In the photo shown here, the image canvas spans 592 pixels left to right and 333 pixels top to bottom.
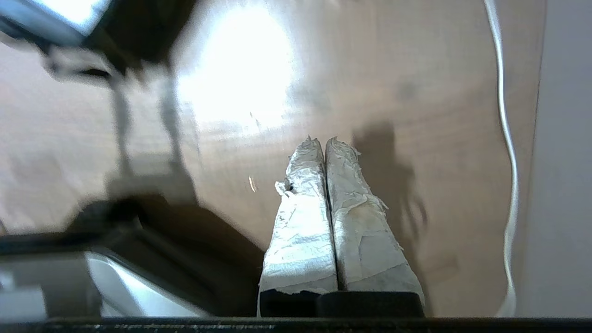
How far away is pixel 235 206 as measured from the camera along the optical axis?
0.569 m

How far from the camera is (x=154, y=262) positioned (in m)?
0.348

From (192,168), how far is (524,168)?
612 mm

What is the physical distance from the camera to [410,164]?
54.1 centimetres

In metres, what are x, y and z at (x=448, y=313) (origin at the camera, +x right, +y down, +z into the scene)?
(0.318, 0.304, 0.619)

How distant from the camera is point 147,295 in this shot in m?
0.316

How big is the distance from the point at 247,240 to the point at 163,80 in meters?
0.331

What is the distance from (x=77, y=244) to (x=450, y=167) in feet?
1.867

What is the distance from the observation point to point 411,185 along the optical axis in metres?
0.548

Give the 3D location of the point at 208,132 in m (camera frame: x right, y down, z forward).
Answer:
(-0.162, -0.065, 0.542)

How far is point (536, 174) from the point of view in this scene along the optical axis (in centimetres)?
53.3

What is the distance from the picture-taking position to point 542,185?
0.524 metres

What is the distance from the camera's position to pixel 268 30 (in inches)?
19.79

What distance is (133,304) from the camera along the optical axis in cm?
31.8

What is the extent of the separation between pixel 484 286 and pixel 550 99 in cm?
37.8

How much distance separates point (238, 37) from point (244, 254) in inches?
15.80

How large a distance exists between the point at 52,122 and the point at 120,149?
0.133 m

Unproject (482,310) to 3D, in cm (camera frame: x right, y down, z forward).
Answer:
(38.5, 29.5, 61.3)
